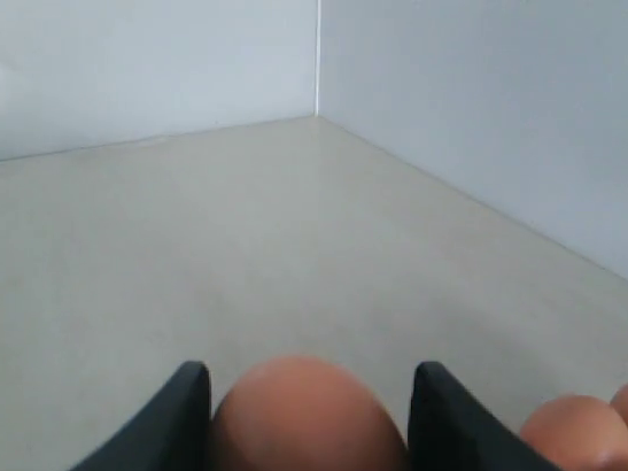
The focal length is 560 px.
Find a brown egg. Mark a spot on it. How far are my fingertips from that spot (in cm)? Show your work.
Where the fingertips would meet: pixel (313, 403), depth ≈ 12.0 cm
Brown egg: pixel (309, 470), depth ≈ 9.5 cm
Ahead = object depth - fingertip depth = 9.5 - 12.0 = -2.5 cm
Right of the fingertips ≈ -0.1 cm
Down from the fingertips ≈ 0.4 cm
Total distance = √(ahead² + right² + down²) = √((-2.5)² + (-0.1)² + 0.4²) = 2.5 cm
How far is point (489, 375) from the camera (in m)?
0.352
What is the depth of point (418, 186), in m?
0.614
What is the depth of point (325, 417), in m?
0.101
